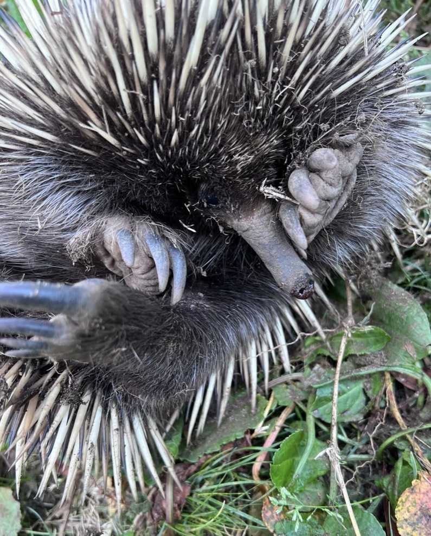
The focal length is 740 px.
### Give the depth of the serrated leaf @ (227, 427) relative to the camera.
about 47cm

